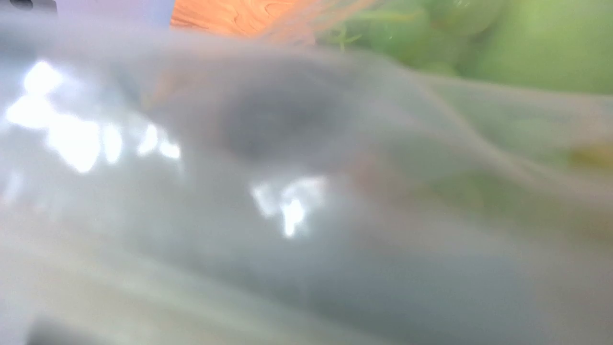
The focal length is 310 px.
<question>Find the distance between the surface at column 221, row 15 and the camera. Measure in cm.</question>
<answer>39</answer>
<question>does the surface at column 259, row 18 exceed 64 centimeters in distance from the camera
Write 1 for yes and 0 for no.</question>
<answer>0</answer>
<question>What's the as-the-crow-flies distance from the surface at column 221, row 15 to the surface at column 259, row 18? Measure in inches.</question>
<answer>3</answer>
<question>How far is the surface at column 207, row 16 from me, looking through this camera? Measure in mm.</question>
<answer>414</answer>
